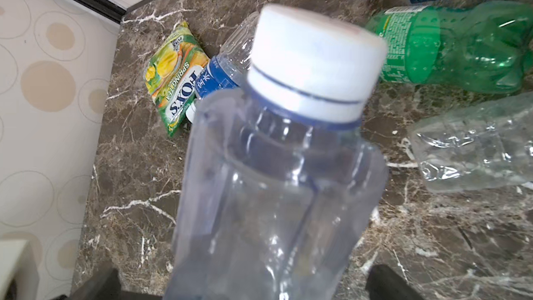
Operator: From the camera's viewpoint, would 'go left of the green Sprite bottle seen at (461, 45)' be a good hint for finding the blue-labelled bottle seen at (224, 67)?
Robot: yes
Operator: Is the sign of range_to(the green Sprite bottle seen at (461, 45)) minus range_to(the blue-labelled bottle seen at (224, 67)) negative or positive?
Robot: negative
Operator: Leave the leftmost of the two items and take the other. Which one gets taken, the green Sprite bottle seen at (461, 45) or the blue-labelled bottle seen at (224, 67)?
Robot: the green Sprite bottle
